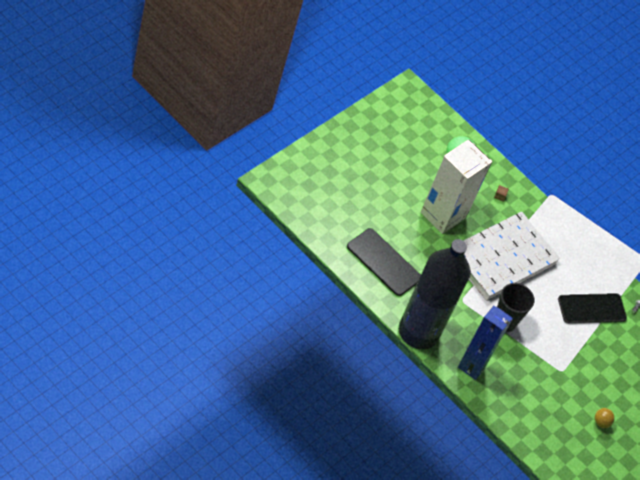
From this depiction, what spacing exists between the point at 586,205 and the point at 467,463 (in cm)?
94.1

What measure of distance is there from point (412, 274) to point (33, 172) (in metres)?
1.43

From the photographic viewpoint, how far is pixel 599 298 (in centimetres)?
365.2

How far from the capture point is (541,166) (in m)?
4.99

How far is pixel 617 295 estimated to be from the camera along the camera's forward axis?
3.67m

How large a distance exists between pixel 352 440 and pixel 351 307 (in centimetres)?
39.4

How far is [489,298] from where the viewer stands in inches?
141.77

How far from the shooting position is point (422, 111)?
385.5 centimetres

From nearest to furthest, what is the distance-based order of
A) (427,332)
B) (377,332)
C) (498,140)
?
(427,332) → (377,332) → (498,140)

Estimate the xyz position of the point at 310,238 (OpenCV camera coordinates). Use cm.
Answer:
(-2.0, -0.3, 360.1)

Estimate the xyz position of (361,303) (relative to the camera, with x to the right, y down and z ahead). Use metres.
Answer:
(0.084, 0.129, 3.544)

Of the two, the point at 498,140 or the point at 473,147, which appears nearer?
the point at 473,147

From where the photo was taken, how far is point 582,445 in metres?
3.45

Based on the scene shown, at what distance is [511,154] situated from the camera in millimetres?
4989

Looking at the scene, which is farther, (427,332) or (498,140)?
(498,140)

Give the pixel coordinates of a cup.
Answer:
(516,303)

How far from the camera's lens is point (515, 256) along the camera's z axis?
365.0 centimetres

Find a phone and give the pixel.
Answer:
(384, 261)

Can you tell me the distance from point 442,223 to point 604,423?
1.776 feet
